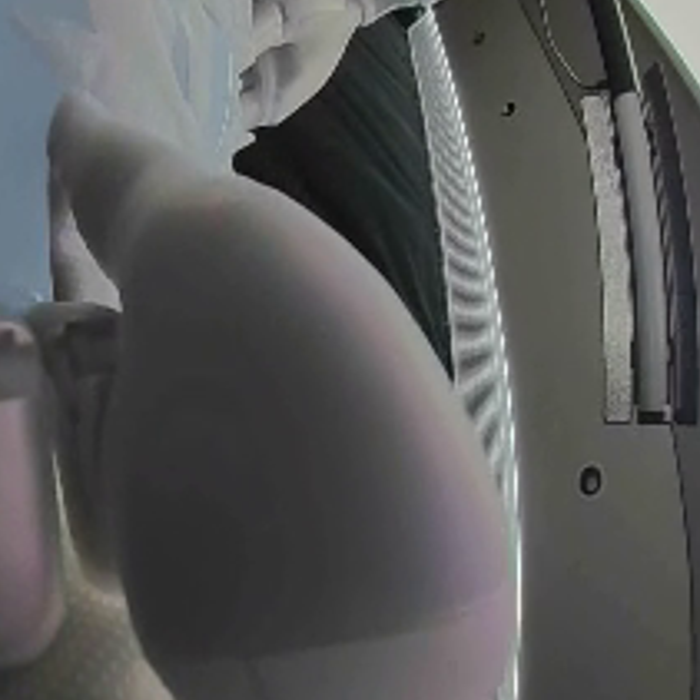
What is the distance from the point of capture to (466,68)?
90.61 inches

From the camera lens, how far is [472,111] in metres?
2.194

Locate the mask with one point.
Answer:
(34, 31)

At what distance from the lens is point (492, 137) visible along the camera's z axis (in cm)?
207.0

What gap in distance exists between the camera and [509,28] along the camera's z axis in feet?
7.117

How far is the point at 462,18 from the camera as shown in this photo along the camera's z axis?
7.950 feet

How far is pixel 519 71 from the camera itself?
2059 mm

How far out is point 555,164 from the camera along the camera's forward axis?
1832 millimetres
